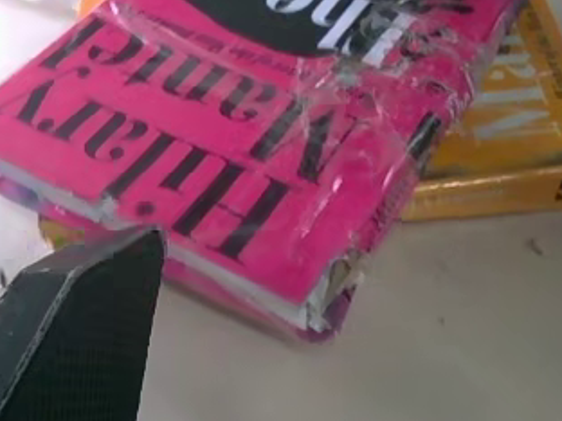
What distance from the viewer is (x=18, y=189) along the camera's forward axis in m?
0.261

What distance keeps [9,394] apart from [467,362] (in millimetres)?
198

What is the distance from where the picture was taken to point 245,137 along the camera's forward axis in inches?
9.78

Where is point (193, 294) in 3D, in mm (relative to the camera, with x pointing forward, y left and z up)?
(270, 32, -31)

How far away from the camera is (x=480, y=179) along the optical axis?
0.865 feet

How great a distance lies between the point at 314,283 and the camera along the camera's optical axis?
0.210 meters

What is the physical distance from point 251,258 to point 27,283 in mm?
143

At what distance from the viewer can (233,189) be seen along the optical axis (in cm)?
23.4

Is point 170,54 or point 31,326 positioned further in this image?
point 170,54

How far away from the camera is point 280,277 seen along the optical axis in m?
0.212

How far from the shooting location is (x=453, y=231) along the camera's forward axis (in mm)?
277

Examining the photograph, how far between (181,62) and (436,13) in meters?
0.104

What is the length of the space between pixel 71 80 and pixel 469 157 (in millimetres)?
153

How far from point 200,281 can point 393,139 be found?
0.264 ft

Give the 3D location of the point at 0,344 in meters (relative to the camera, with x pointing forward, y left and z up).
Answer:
(0.068, 0.026, -0.012)

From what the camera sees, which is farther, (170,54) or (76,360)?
(170,54)

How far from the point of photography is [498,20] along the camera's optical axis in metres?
0.283

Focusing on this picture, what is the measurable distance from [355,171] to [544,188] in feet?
0.274

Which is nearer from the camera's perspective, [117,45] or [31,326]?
[31,326]

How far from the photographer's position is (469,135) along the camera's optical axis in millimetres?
277

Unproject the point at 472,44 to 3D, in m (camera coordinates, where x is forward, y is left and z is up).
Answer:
(0.272, -0.075, 0.065)
